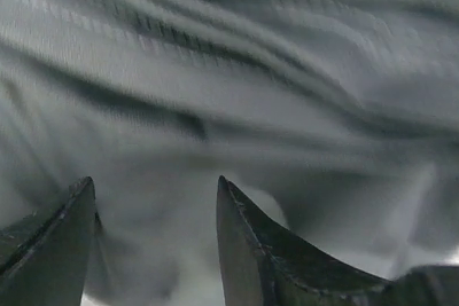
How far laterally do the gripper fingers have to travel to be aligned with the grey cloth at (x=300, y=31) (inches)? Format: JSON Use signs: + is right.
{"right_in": 1.6}
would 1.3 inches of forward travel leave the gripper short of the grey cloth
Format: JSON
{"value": false}
